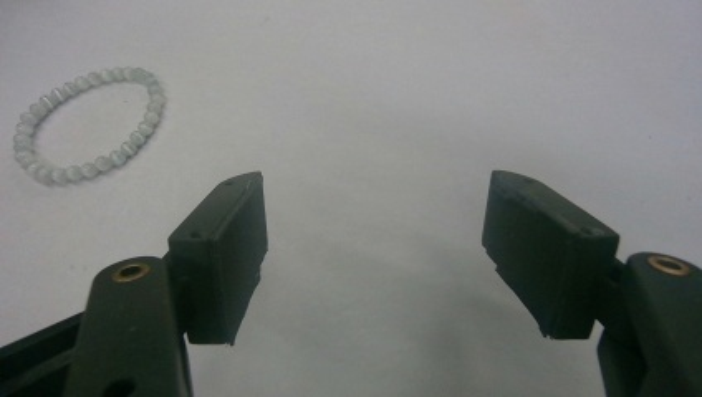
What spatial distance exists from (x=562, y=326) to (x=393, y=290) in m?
0.055

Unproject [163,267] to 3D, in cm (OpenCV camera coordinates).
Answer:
(-3.5, 1.3, 6.8)

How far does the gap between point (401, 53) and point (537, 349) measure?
0.461 feet

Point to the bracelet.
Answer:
(90, 124)

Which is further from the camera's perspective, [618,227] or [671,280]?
[618,227]

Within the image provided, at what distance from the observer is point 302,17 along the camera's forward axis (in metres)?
0.196

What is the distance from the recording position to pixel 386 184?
14.0cm

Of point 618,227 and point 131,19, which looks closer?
point 618,227

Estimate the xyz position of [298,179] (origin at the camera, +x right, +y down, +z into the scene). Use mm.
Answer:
(-20, -7, 143)

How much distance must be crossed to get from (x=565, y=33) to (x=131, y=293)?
21.4 cm

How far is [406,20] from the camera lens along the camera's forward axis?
19.1cm

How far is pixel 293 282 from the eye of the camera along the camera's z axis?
122 millimetres

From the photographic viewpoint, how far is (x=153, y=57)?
184 mm

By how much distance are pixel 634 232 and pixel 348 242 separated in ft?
0.333

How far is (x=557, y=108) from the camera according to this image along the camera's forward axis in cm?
15.6

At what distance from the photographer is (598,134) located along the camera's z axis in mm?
148

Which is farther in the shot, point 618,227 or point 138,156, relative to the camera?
point 138,156

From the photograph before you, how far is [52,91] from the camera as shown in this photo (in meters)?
0.168
